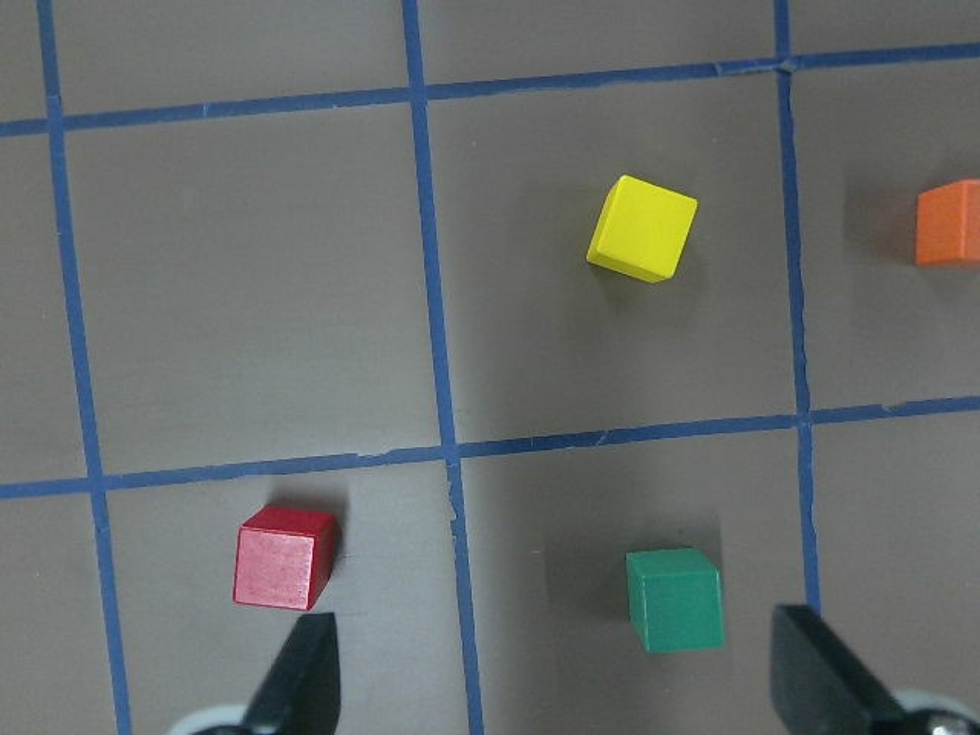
Q1. Does the TCP fall short of the red block at pixel 287,544 after 20 centimetres along its heading?
1: No 2: Yes
A1. 2

Q2. Estimate the straight-line distance from the gripper tips to the yellow cube.
1: 31 centimetres 2: 16 centimetres
A2. 1

Q3. How far sideways must you move the gripper to be aligned with the green block at pixel 676,585?
1: 10 centimetres to the right 2: 10 centimetres to the left
A3. 1

Q4. The gripper needs to line up with the red block at pixel 287,544; what side-to-side move does that take?
1: 14 centimetres to the left 2: 14 centimetres to the right
A4. 1

